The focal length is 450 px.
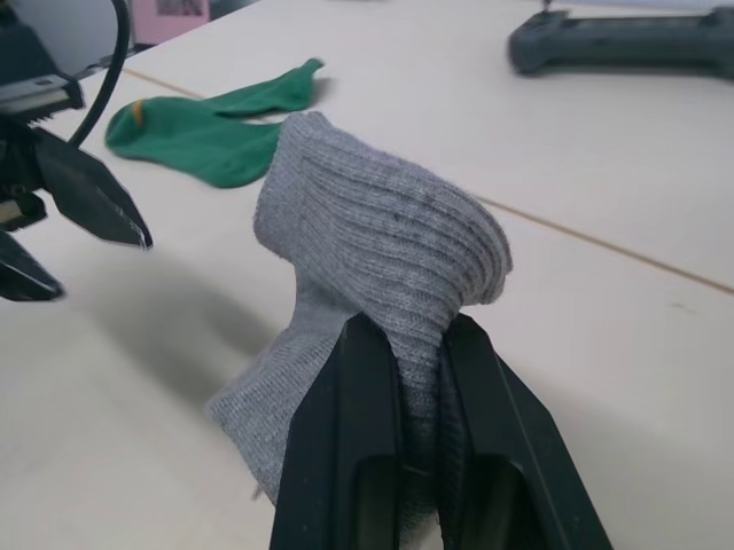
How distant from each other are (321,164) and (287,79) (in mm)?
421

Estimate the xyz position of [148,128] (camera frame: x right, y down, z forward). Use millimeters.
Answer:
(-209, -139, 428)

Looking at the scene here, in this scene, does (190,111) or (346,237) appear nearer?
(346,237)

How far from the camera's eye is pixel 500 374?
66 millimetres

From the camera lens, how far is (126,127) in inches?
16.49

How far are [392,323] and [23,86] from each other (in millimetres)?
177

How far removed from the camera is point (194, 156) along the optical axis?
40.1cm

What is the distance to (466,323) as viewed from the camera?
75mm

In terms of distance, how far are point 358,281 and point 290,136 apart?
0.04 metres

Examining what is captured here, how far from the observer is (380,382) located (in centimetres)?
6.3

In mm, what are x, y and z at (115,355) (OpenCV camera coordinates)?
(-146, 48, 260)

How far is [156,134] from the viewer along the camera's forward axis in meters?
0.43

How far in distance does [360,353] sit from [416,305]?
0.038 feet

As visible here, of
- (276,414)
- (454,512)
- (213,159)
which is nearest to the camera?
(454,512)

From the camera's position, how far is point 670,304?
0.23 meters

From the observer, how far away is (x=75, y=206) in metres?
0.16

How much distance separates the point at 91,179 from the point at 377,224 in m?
0.12

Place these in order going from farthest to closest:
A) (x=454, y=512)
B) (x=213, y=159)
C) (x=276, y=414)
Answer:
(x=213, y=159), (x=276, y=414), (x=454, y=512)

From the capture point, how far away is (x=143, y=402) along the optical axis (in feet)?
0.77

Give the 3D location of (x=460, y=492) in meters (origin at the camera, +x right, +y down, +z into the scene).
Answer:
(0.013, 0.030, 0.062)

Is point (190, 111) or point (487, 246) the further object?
point (190, 111)

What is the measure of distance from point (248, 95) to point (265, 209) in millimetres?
407

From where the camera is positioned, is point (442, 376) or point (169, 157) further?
point (169, 157)
